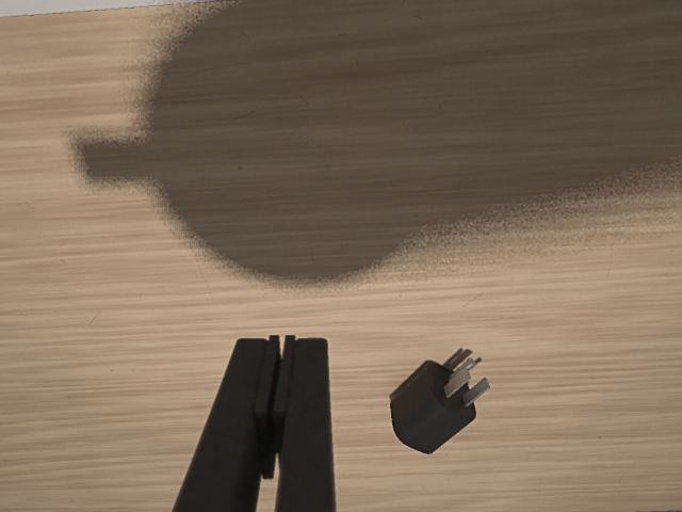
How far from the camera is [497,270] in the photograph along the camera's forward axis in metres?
0.22

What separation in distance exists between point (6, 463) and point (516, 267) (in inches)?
13.64

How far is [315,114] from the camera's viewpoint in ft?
0.58

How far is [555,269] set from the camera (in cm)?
21.6

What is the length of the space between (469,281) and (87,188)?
0.585 ft

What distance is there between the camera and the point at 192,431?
11.14 inches

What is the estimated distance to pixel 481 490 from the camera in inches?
12.54

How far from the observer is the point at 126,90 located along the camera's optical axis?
0.562 ft

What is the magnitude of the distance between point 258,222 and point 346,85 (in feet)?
0.23

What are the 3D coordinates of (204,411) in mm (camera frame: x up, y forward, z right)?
(-94, 272, -83)

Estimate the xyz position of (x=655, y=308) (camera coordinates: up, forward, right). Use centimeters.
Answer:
(-2.7, 22.9, 16.0)

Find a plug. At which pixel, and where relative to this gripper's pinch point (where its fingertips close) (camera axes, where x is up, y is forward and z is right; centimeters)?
(435,406), offset (-5.5, 14.1, 5.8)

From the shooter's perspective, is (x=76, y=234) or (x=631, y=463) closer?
(x=76, y=234)

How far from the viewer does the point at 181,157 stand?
0.19m

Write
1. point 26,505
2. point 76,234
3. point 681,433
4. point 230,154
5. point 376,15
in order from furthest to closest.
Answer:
1. point 26,505
2. point 681,433
3. point 76,234
4. point 230,154
5. point 376,15

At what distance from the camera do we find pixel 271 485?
0.32 meters

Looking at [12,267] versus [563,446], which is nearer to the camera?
[12,267]

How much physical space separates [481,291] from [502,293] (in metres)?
0.01
